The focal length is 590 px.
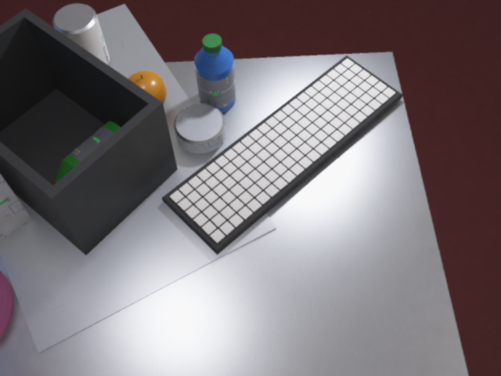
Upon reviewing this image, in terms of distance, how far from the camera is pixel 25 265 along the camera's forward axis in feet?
2.882

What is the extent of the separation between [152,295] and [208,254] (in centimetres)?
10.2

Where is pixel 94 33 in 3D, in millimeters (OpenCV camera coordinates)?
(-266, -264, 1002)

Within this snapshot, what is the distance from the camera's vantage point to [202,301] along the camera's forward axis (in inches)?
33.36

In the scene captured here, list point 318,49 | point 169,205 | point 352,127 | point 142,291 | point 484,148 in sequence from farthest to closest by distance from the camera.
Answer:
point 318,49
point 484,148
point 352,127
point 169,205
point 142,291

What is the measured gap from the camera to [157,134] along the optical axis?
854mm

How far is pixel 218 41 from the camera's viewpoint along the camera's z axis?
0.920 meters

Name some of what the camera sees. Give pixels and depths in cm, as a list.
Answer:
- keyboard (279, 153): 95.6 cm
- bottle (215, 74): 94.1 cm

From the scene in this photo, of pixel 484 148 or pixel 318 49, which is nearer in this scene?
pixel 484 148

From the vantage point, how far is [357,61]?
1084 millimetres

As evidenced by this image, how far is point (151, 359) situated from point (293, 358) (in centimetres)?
19.5

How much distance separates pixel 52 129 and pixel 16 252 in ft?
0.754

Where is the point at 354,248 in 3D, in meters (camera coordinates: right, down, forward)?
(0.157, 0.092, 0.887)

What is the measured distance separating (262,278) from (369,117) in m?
0.338

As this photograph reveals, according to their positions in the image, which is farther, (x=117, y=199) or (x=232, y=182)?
(x=232, y=182)

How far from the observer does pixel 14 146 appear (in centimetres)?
98.9

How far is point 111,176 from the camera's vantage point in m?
0.820

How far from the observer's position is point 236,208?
903 mm
